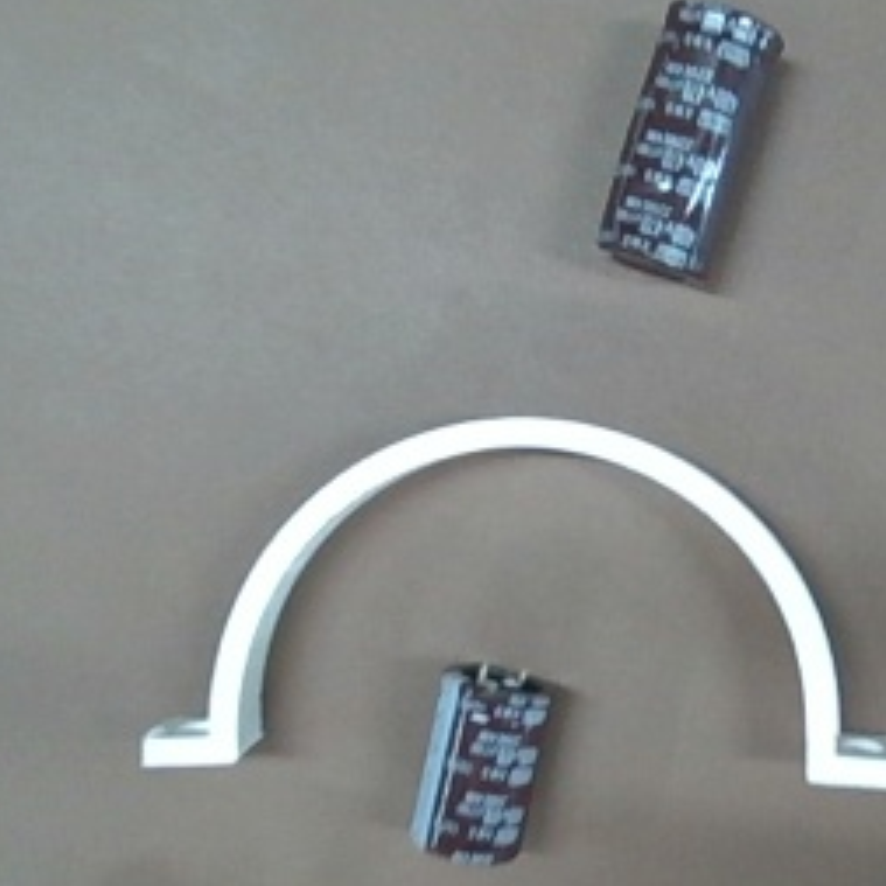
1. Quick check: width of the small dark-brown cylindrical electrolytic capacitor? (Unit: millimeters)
28
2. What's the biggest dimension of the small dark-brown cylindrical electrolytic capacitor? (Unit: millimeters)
63
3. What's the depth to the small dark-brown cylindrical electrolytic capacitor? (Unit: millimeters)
318
